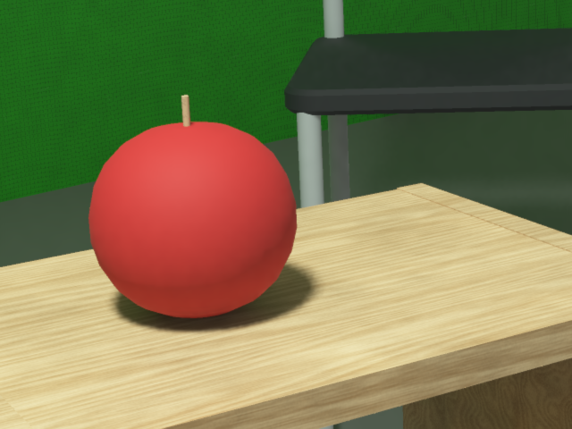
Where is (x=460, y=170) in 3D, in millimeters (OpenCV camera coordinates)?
(381, -96, 3087)

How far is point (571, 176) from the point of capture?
117.79 inches

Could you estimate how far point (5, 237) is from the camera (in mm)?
2751

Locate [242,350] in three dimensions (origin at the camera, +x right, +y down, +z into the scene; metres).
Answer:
(-0.014, 0.044, 0.457)

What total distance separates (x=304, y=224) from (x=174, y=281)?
141mm

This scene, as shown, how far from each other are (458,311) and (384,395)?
5.8cm

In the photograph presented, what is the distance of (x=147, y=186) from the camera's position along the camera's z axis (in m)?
0.457

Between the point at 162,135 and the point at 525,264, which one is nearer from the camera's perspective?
the point at 162,135

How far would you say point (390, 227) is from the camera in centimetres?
58.3

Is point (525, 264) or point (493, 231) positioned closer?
point (525, 264)

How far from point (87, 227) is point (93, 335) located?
2337 mm

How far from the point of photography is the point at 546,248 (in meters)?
0.546

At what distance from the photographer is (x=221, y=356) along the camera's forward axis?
17.83 inches

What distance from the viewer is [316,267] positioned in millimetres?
536

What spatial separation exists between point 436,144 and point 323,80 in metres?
1.685

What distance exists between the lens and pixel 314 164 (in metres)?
1.652

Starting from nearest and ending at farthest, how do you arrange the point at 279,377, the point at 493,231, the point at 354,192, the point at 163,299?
the point at 279,377 < the point at 163,299 < the point at 493,231 < the point at 354,192

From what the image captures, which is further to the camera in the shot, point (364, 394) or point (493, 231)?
point (493, 231)

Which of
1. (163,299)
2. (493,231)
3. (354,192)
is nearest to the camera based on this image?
(163,299)

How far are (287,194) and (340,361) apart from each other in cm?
6.4

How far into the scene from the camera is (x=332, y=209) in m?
0.613

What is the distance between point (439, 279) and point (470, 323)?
0.047 m

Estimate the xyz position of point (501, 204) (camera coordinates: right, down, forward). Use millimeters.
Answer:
(428, -20, 2811)
